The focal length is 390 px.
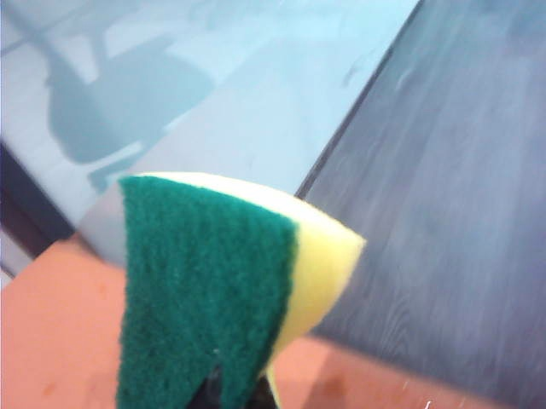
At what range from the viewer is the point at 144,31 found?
2.195 ft

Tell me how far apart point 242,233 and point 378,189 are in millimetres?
1387

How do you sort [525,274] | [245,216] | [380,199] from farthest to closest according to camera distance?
1. [380,199]
2. [525,274]
3. [245,216]

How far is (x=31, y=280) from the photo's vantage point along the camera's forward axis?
0.424m

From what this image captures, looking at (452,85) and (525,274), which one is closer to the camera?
(525,274)

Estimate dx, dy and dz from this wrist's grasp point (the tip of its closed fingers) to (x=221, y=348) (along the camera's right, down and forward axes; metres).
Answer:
(-0.004, -0.005, -0.010)

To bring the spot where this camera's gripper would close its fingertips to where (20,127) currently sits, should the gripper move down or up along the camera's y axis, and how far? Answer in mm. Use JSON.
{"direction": "up", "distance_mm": 137}

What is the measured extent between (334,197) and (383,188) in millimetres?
178

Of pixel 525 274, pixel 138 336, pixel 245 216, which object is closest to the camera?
pixel 245 216

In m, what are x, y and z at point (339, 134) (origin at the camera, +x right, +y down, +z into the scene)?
(0.265, -0.300, 1.678)

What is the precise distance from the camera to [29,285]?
0.419 m

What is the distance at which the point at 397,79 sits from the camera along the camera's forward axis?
1.928 m

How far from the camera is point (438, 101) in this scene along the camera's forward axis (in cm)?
172.9

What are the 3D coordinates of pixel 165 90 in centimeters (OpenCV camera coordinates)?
(-21.2, -21.4, 73.8)

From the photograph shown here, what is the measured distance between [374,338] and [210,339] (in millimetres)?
1025

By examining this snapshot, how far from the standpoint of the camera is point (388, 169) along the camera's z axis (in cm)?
148.5

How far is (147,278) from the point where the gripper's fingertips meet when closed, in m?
0.032

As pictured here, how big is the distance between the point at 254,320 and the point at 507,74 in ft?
6.786

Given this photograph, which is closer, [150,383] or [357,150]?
[150,383]

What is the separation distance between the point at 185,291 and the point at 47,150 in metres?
0.552

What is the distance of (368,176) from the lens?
1.477 m

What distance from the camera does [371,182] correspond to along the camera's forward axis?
1.450 meters

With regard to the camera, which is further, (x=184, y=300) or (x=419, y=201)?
(x=419, y=201)

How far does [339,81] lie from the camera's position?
1.540 m

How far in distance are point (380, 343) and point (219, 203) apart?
1.030 meters

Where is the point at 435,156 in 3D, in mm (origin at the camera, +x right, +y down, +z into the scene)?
(600, -179, 1483)

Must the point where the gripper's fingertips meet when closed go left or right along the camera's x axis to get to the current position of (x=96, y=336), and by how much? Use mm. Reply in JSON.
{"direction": "left", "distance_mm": 156}
